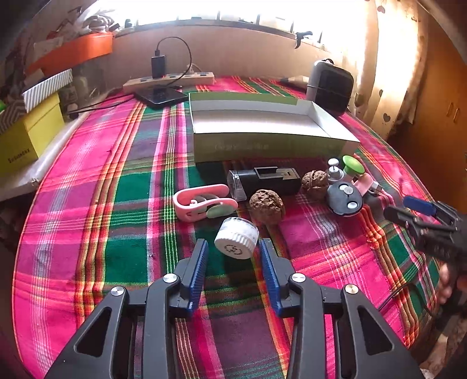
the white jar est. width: 1 in
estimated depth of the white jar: 4 in
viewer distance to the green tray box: 7 in
